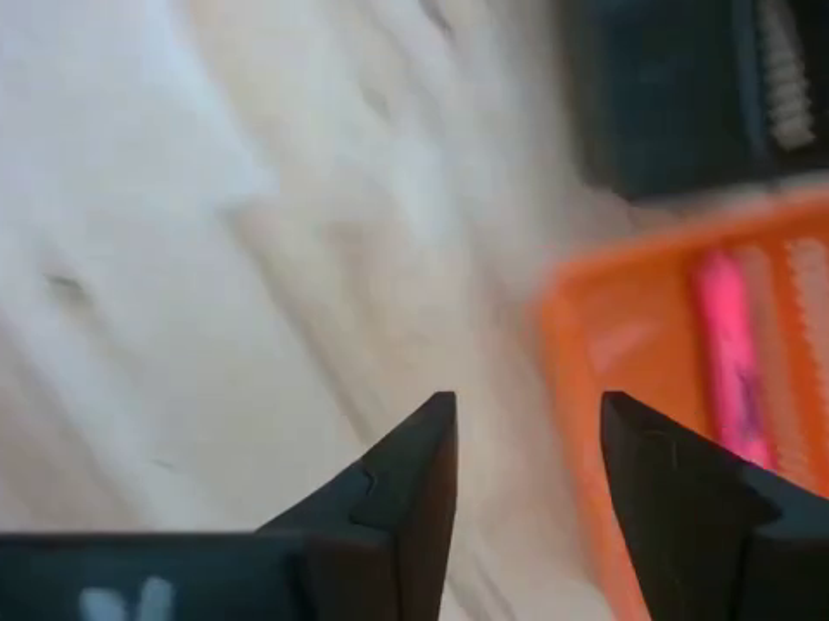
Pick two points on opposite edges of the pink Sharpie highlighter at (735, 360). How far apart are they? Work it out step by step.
Real size ~ 1.7 cm
Edge pixels: (709, 365), (755, 358)
Apparent size = sqrt((755 - 709)**2 + (365 - 358)**2) = 47 px
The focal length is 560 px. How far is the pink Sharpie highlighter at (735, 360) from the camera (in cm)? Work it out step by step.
Depth = focal length * real size / apparent size = 560 * 1.7 / 47 = 20.3 cm
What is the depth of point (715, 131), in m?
0.230
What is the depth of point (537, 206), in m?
0.217
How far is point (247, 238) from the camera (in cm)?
19.2
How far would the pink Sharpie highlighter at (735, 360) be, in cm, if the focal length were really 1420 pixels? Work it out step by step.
Depth = focal length * real size / apparent size = 1420 * 1.7 / 47 = 51.4 cm
